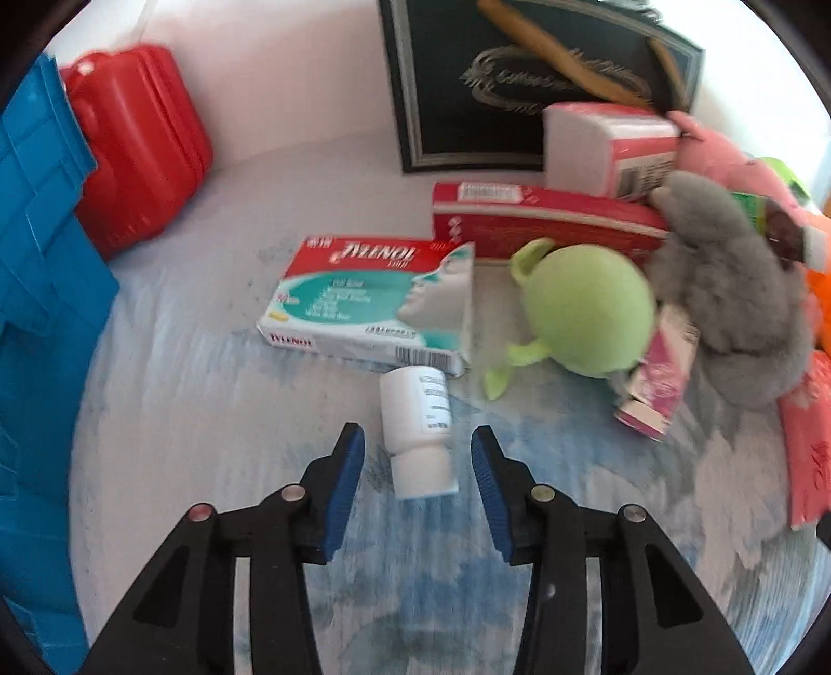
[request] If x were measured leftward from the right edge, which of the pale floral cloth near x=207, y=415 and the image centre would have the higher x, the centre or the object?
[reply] the object
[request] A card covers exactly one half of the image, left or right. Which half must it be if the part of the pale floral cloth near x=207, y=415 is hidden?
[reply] left
